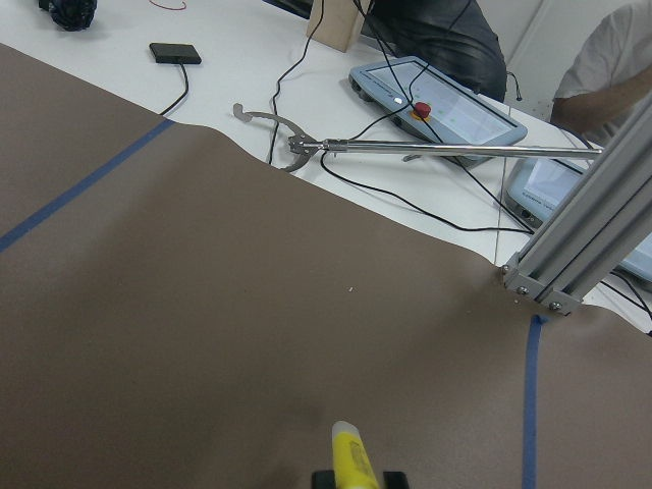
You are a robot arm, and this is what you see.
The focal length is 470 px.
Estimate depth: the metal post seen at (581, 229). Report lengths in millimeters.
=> 383 millimeters
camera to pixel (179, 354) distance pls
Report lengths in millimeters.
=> 311 millimeters
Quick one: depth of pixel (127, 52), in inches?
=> 30.0 inches
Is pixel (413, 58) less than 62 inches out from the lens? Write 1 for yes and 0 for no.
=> 1
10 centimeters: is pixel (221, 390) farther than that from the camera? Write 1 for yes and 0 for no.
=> 1
